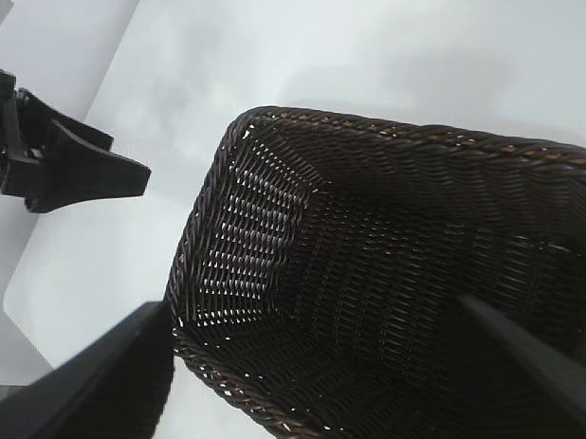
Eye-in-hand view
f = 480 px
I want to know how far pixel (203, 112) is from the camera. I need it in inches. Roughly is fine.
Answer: 22 in
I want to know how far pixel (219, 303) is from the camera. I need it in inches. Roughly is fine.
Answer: 13 in
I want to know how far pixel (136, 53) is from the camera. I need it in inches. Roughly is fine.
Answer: 27 in
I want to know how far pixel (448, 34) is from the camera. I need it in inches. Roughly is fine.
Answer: 15 in
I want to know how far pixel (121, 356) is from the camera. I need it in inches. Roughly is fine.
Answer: 4 in
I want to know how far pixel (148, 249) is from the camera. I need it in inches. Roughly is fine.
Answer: 21 in
